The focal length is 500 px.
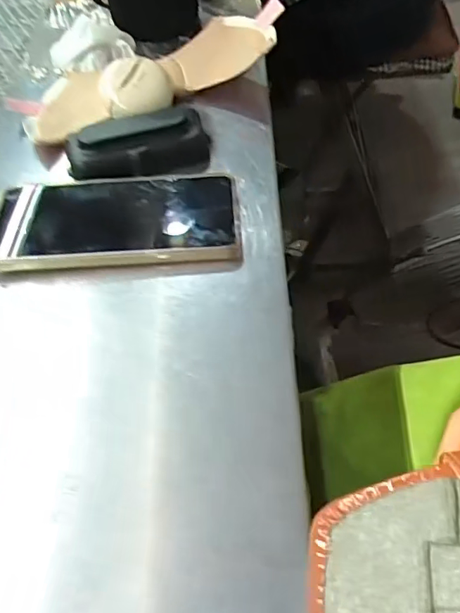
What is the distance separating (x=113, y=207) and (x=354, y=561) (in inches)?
10.45

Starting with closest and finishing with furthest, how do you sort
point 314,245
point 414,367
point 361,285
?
1. point 414,367
2. point 361,285
3. point 314,245

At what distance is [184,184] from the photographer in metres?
0.351

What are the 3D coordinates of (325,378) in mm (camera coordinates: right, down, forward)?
(217, 164, 1126)

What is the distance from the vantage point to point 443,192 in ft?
5.711

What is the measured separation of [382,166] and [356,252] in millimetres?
650

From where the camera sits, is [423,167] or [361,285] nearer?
[361,285]

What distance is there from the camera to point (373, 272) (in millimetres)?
1210

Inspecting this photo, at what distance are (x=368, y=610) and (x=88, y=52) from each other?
1.545 feet

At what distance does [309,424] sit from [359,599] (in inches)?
9.95

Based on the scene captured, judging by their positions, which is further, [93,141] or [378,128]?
[378,128]

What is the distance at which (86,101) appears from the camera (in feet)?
1.420

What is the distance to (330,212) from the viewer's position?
1281mm

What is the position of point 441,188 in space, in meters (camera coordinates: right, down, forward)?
(0.721, -0.401, 1.727)

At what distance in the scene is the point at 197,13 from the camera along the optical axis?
1.794ft

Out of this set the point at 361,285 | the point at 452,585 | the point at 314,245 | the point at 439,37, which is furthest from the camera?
the point at 314,245

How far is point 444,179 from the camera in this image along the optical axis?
1.718m

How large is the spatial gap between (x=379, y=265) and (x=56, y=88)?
899 millimetres

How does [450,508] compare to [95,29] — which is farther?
[95,29]

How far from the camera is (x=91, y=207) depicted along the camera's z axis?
0.345 metres

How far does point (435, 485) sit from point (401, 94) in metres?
1.796

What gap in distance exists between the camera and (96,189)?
35.4cm

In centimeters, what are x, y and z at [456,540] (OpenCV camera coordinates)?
(7.4, 7.6, 15.8)
